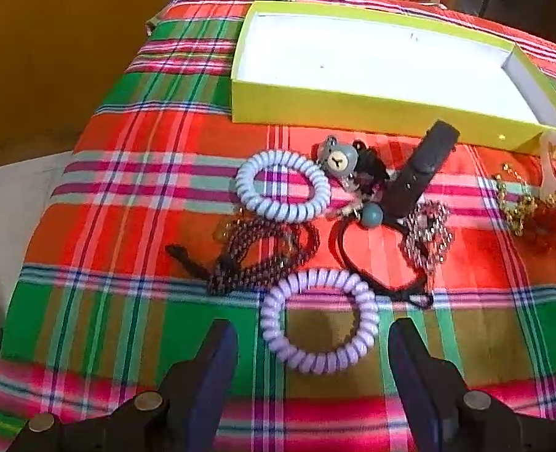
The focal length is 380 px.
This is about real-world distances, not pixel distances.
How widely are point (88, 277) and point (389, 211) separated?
16.4cm

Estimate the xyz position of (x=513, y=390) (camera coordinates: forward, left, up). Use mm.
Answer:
(147, -114, -82)

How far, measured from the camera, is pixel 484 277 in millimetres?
186

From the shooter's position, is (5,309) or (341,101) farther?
(5,309)

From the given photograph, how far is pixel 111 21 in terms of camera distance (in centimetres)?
65.3

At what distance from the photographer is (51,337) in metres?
0.156

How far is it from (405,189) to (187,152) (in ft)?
0.432

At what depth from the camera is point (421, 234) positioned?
196 mm

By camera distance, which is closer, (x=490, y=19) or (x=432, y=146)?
(x=432, y=146)

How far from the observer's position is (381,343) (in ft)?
0.541

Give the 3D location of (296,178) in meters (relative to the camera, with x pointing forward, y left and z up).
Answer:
(0.222, -0.011, 0.028)

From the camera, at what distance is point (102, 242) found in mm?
188

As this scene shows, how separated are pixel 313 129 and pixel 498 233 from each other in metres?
0.138

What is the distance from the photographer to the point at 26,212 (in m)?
0.804

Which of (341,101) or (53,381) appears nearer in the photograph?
(53,381)

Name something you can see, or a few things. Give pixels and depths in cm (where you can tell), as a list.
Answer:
- dark bead bracelet (253, 257)
- black band (417, 173)
- purple coil hair tie (318, 328)
- yellow tray (320, 102): 22.9 cm
- bear charm (337, 158): 20.8 cm
- pale blue coil tie (281, 194)

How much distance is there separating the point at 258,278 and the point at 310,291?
0.026m

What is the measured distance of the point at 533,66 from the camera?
0.944 feet
